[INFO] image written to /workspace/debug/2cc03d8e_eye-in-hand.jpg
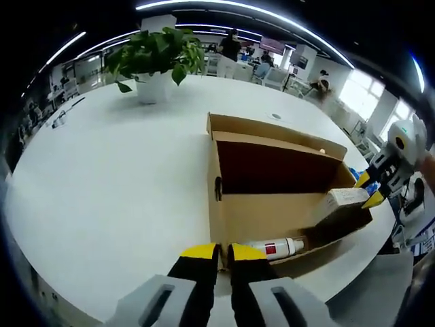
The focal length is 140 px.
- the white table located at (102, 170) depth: 0.221 meters.
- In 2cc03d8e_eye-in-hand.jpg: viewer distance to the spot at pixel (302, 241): 0.182 meters.
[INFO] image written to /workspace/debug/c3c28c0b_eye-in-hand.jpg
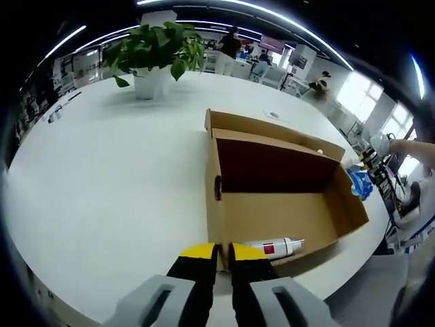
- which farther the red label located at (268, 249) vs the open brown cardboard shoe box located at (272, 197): The open brown cardboard shoe box.
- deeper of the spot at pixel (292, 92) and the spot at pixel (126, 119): The spot at pixel (292, 92).
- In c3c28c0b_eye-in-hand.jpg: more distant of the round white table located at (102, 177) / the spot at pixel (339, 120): The spot at pixel (339, 120).
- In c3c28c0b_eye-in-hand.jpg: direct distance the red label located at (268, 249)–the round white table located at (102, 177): 0.307 meters.
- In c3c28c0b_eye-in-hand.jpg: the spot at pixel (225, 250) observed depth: 0.102 meters.
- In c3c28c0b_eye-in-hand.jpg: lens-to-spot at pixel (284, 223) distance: 0.214 meters.
